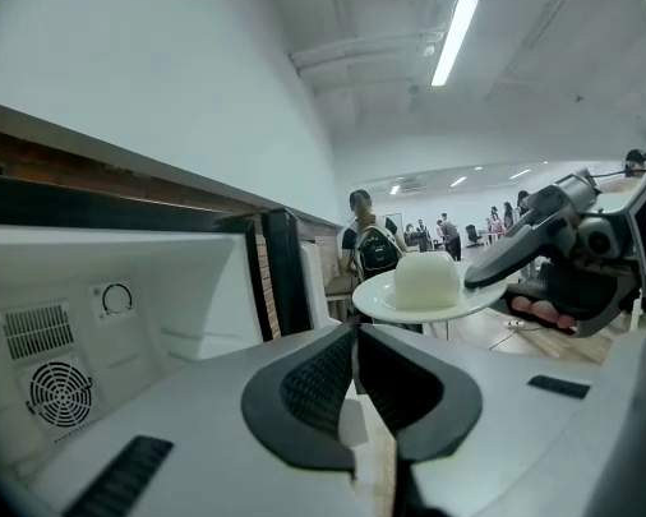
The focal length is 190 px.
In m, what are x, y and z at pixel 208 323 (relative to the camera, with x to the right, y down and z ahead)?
(-0.138, 0.080, 0.220)

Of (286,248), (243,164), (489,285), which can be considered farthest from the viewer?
(243,164)

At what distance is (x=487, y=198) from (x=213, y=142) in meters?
4.86

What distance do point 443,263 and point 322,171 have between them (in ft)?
6.76

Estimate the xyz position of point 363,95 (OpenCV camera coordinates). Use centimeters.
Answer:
(48.3, -223.2, 205.1)

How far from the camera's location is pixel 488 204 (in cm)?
321.3

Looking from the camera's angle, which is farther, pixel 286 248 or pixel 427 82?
pixel 427 82

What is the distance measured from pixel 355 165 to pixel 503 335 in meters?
2.94

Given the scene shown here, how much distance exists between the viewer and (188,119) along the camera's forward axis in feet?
1.32

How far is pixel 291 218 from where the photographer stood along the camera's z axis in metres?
0.21

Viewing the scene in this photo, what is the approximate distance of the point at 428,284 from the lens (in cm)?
15.1

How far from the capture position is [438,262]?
0.497ft

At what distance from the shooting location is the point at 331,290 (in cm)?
194.4

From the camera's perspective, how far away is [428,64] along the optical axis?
1.30 metres

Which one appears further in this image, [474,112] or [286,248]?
[474,112]

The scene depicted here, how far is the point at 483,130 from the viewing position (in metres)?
2.06

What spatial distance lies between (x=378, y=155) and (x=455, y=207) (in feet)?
7.33

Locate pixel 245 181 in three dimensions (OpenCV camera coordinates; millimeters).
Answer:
(-299, -282, 686)

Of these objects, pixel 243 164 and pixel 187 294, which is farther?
pixel 243 164

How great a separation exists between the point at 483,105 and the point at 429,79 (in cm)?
156.5

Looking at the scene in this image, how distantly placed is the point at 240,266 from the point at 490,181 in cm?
495.4

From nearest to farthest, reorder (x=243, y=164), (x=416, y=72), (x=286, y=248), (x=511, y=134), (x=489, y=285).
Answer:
(x=489, y=285), (x=286, y=248), (x=243, y=164), (x=416, y=72), (x=511, y=134)

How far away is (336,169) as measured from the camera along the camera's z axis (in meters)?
2.83
